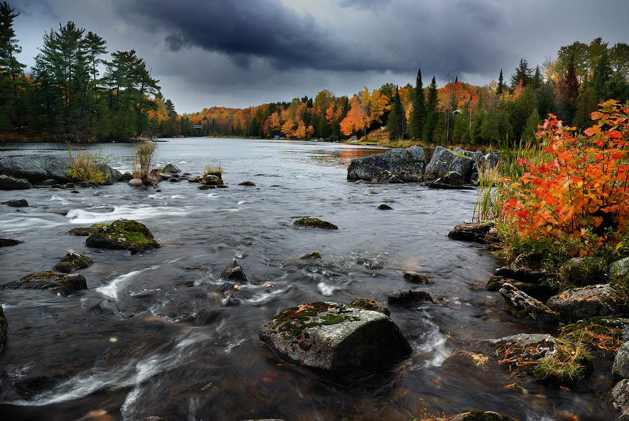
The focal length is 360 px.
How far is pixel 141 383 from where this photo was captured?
3.41 meters

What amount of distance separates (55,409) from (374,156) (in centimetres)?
2007

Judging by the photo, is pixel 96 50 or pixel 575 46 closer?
pixel 96 50

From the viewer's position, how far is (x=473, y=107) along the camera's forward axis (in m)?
77.5

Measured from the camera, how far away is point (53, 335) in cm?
407

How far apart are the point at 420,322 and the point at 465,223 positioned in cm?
539

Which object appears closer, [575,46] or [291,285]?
[291,285]

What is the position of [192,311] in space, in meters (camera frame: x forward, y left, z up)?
(4.95, 1.66, -1.38)

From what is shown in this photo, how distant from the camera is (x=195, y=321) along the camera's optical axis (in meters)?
4.68

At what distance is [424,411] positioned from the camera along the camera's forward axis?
305 cm

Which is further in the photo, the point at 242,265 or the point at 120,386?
the point at 242,265

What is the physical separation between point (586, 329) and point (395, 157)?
18.3 m

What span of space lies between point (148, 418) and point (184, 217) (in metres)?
8.81

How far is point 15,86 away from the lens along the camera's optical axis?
51.1 meters

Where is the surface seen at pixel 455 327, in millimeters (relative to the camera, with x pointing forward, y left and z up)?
(4543, -1765, -1464)

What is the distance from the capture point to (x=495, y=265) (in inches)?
271

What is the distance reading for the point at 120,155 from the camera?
34062 millimetres

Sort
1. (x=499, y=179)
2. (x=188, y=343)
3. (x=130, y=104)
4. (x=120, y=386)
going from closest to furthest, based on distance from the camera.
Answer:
(x=120, y=386) < (x=188, y=343) < (x=499, y=179) < (x=130, y=104)

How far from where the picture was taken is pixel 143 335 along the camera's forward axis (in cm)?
424

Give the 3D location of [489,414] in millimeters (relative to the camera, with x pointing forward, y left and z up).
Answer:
(2586, -1250, -1456)

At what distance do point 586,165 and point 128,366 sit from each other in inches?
249

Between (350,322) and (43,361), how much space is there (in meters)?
3.09

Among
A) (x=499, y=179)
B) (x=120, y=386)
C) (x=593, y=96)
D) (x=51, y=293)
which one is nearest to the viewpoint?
(x=120, y=386)
